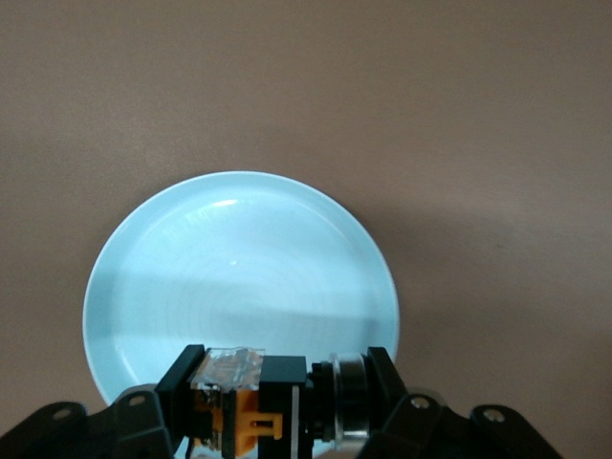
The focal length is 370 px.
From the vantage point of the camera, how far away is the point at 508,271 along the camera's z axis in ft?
0.801

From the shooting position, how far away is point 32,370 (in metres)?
0.229

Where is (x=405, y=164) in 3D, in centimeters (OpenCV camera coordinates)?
(6.1, -4.3, 23.2)

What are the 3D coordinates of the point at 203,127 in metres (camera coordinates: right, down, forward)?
(-0.063, -0.063, 0.221)

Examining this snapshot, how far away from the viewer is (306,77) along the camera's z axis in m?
0.222

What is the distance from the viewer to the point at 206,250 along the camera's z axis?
0.732 feet

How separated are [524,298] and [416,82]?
15.9 centimetres

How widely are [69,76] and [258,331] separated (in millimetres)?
186

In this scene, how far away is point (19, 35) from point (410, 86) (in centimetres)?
22.7

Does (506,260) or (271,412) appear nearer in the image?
(271,412)

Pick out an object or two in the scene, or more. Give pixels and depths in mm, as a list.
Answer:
- orange switch (263,402): 123 mm

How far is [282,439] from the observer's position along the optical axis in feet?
0.405

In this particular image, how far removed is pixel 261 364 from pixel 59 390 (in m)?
0.176

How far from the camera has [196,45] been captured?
8.47 inches

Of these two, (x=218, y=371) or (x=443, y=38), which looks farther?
(x=443, y=38)

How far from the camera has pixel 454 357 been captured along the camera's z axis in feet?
0.814

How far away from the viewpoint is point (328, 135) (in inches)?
8.91

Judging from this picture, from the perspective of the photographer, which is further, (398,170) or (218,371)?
(398,170)
